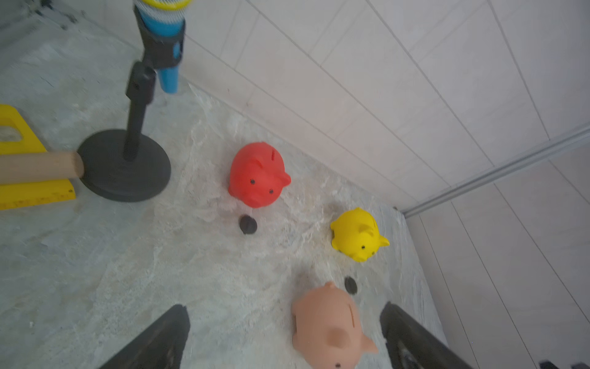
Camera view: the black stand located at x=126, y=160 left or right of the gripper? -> I'm going with left.
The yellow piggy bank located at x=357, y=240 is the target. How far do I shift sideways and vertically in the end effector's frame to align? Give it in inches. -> It's 6.3 inches right and 8.1 inches down.
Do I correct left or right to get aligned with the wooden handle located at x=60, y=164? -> For the wooden handle located at x=60, y=164, it's left.
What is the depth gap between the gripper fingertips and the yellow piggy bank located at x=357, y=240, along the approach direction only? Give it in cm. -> Around 30.3 centimetres forward.
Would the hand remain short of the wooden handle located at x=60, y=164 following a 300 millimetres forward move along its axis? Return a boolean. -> false
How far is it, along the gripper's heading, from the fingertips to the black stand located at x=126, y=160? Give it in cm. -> Around 21.6 centimetres to go.
